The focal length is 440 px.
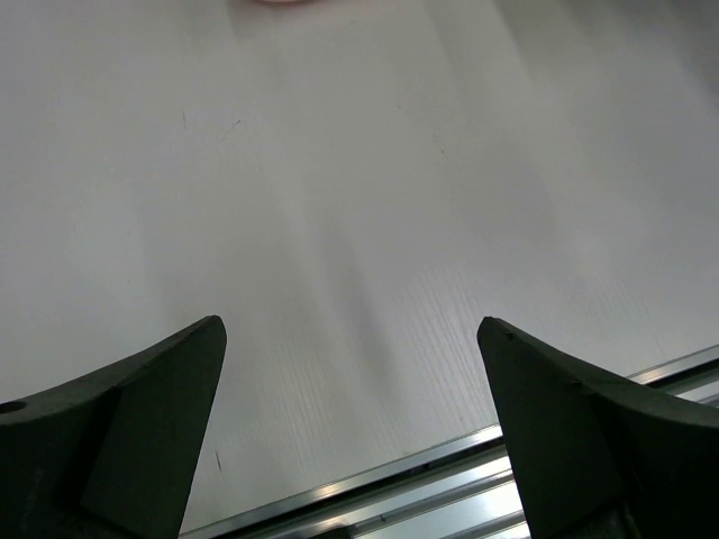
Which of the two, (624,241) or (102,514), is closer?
(102,514)

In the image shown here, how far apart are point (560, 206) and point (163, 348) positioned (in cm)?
32.4

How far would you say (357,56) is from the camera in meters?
0.371

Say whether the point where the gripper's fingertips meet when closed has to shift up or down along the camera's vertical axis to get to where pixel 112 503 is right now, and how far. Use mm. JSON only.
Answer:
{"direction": "down", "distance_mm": 24}

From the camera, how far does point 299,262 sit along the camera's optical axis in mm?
348

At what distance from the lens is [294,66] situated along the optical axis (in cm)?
37.2

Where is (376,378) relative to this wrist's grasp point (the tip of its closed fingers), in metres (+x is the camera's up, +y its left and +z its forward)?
(-0.061, -0.014, 0.184)

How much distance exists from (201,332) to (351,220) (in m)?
0.235

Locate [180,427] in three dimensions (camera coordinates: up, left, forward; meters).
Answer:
(-0.039, 0.046, 0.111)

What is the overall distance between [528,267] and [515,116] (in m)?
0.127

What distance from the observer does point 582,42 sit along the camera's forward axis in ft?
1.205

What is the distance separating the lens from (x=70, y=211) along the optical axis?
360mm

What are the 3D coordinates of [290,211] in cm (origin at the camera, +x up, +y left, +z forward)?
(5.0, 5.7, 35.4)

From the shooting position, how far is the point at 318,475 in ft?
1.065

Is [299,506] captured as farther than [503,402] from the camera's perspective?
Yes

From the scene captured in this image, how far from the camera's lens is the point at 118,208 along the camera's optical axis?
35.9cm

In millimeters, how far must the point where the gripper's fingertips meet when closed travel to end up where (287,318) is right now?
201

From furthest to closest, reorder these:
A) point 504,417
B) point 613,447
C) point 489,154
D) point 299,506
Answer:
1. point 489,154
2. point 299,506
3. point 504,417
4. point 613,447

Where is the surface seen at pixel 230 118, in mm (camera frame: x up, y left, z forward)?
(131, 110, 367)

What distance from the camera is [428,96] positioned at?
364 millimetres

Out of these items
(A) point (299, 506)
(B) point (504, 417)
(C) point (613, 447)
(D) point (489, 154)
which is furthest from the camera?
(D) point (489, 154)

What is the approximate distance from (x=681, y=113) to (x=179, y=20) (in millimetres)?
434

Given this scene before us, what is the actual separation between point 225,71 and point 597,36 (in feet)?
1.044

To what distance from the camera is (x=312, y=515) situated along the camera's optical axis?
0.320 metres

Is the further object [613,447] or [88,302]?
[88,302]

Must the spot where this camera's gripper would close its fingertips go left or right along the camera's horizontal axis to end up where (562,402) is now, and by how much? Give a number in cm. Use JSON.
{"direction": "right", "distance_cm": 4.5}

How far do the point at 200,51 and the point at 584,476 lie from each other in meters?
0.416
